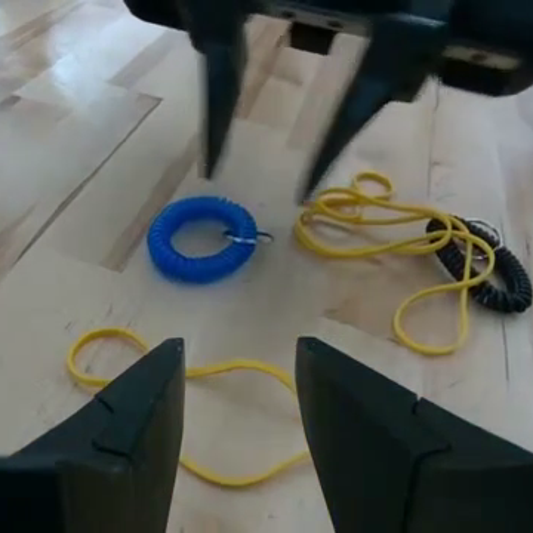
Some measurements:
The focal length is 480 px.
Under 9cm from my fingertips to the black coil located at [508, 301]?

no

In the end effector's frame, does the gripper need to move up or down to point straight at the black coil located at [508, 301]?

down

